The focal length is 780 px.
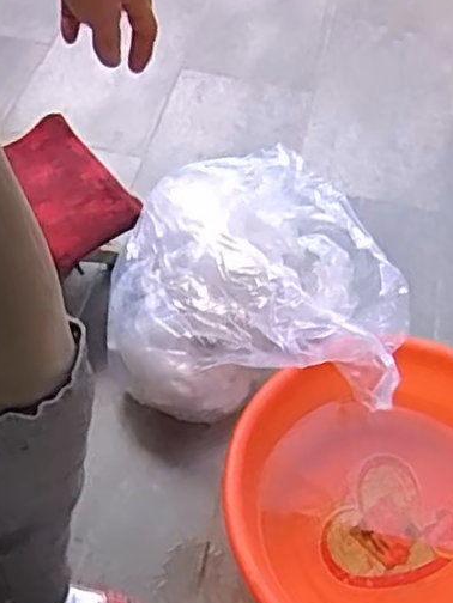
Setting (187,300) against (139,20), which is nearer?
(139,20)

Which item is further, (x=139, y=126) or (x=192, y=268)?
(x=139, y=126)

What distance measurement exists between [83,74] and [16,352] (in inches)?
54.85

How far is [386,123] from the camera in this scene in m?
1.781

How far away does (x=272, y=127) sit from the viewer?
175.3cm

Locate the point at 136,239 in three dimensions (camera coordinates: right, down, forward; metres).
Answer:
(-0.145, -0.100, 1.267)

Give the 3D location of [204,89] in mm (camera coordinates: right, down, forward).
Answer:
(-52, -507, 1866)

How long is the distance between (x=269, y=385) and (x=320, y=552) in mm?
277

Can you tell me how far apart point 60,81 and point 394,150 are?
0.803 metres

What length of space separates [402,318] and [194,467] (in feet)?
1.287

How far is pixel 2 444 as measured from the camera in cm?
68.6

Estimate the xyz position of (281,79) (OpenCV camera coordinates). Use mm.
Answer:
(136, -552, 1937)

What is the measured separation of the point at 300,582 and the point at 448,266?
2.224 feet

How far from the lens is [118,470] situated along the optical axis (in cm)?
122.4

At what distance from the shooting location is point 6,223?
60.4 centimetres

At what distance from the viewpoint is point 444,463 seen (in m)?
1.222

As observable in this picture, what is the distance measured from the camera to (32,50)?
6.921ft

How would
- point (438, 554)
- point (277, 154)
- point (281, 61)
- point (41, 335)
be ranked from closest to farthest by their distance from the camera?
point (41, 335), point (438, 554), point (277, 154), point (281, 61)

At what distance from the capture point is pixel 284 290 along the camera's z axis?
1.046m

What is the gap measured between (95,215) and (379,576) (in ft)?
2.388

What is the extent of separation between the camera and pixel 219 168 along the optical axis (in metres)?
1.267

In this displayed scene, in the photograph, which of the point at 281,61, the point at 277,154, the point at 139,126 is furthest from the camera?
the point at 281,61
